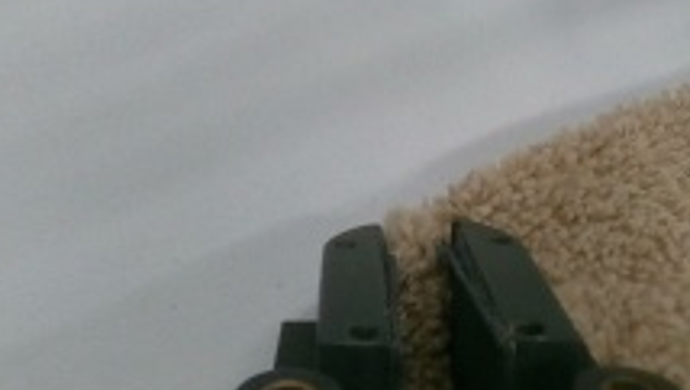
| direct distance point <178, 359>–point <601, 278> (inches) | 2.6 |
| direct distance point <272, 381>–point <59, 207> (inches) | 2.7 |
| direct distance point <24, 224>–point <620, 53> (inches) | 4.8 |
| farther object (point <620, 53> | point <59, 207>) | point <620, 53> |
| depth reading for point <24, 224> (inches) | 4.6 |
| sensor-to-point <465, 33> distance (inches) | 5.8 |
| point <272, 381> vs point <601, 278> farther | point <601, 278> |
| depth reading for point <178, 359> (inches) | 4.3 |
